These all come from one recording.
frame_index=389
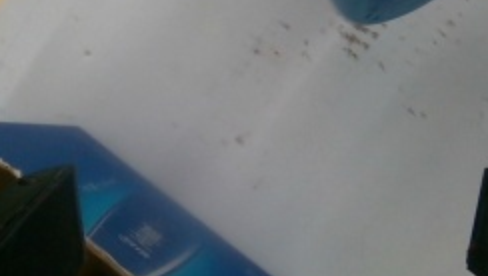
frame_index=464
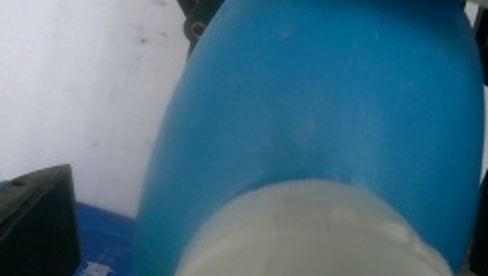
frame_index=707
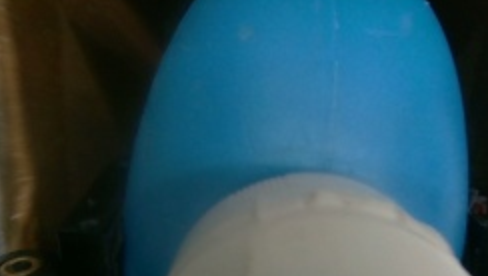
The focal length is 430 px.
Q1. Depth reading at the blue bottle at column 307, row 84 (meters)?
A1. 0.079

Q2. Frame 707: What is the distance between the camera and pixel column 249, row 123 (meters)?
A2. 0.079

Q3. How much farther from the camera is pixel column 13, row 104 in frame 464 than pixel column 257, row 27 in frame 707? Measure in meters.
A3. 0.273

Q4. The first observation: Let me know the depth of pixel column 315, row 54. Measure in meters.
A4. 0.368

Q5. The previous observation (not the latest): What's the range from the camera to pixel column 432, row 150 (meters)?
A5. 0.090

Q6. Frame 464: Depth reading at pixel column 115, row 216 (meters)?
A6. 0.365

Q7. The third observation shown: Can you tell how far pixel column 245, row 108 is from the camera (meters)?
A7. 0.079

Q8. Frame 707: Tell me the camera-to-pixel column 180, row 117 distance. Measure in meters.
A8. 0.083

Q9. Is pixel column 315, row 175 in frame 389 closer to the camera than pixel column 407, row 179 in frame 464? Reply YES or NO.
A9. NO.

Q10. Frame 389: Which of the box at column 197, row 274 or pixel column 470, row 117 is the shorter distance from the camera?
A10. box at column 197, row 274

